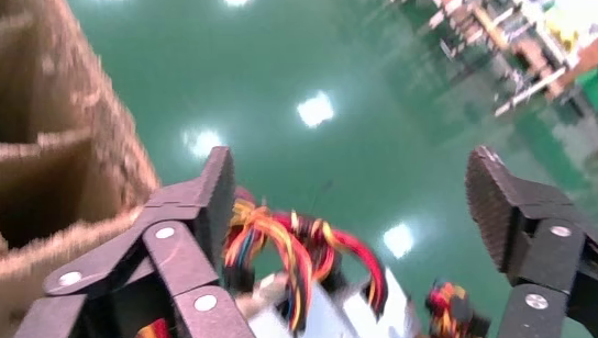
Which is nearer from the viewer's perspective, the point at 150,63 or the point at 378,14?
the point at 150,63

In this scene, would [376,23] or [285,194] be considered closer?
[285,194]

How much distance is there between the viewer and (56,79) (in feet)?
1.27

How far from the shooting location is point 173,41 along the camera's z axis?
7.101 ft

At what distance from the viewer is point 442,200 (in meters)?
2.90

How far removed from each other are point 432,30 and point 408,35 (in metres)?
0.51

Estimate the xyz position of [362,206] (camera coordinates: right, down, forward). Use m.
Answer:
(0.319, 0.189, 2.412)

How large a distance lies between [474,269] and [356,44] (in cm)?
162.3

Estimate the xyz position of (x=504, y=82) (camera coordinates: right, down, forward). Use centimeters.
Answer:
(201.0, -84.6, 457.9)

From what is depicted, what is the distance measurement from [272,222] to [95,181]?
0.15 m

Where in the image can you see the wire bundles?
(298, 250)

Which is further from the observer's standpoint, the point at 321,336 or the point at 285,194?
the point at 285,194

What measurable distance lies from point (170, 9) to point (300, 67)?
0.78m

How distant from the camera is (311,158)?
235.4 centimetres

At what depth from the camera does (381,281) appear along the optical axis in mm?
422

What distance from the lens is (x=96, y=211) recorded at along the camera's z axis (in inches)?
15.49

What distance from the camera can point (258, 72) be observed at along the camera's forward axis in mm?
2427

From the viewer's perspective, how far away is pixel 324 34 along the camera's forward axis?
9.894 ft
